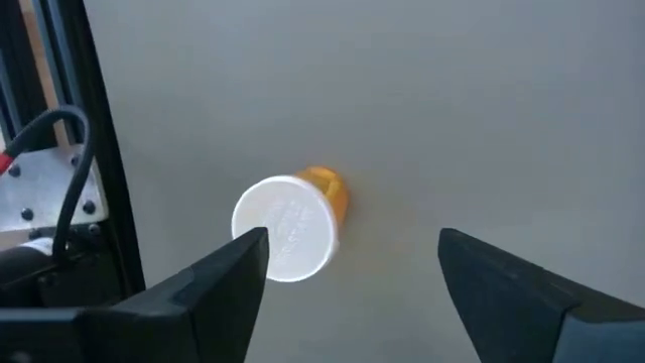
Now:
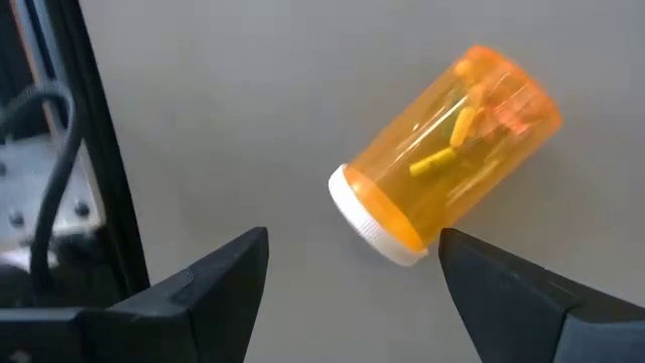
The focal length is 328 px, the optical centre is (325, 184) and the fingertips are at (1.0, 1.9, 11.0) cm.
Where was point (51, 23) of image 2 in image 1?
[67, 42]
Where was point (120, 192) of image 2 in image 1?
[120, 192]
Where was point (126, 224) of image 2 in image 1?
[124, 221]
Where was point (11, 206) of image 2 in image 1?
[25, 204]
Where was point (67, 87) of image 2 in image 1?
[80, 109]
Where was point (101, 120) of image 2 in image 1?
[107, 133]
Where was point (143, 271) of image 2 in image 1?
[137, 265]
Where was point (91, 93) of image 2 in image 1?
[97, 109]
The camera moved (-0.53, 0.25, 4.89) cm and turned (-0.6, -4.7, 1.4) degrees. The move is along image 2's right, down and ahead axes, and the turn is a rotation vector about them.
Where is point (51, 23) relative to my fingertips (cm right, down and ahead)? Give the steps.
Match in image 1: (67, 42)
Lens distortion: small
Corrected for the turn = (67, 42) rotated by (0.6, 4.7, -1.4) degrees = (104, 52)
Shift in x = 104 - 51 = 53 px
Pixels from centre = 104 - 325 = -221 px
Depth = (focal length * move right - pixels from centre * move ahead) / shift = (328 * (-0.53) - (-221) * 4.89) / 53 = (-173.84 - (-1080.69)) / 53 = 906.85 / 53 = 17.1 cm
Right of the camera ≈ -14.5 cm
Down from the camera ≈ -8.5 cm
From the fingertips = (right, down, depth) - fingertips = (-14.5, -8.5, 17.1) - (1.0, 1.9, 11.0) = (-15.5, -10.4, 6.1) cm
If I closed now, would that point be between the fingertips? no
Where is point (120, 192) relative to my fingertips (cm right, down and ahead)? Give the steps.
Match in image 1: (120, 192)
Lens distortion: small
Corrected for the turn = (120, 192) rotated by (0.6, 4.7, -1.4) degrees = (156, 193)
Shift in x = 156 - 120 = 36 px
Pixels from centre = 156 - 325 = -169 px
Depth = (focal length * move right - pixels from centre * move ahead) / shift = (328 * (-0.53) - (-169) * 4.89) / 36 = (-173.84 - (-826.41)) / 36 = 652.57 / 36 = 18.1 cm
Right of the camera = (x - centre x) * depth / focal length = (120 - 325) * 18.1 / 328 = -11.3 cm
Down from the camera = (y - centre y) * depth / focal length = (192 - 184) * 18.1 / 328 = 0.4 cm
From the fingertips = (right, down, depth) - fingertips = (-11.3, 0.4, 18.1) - (1.0, 1.9, 11.0) = (-12.3, -1.5, 7.1) cm
If I closed now, would that point be between the fingertips? no
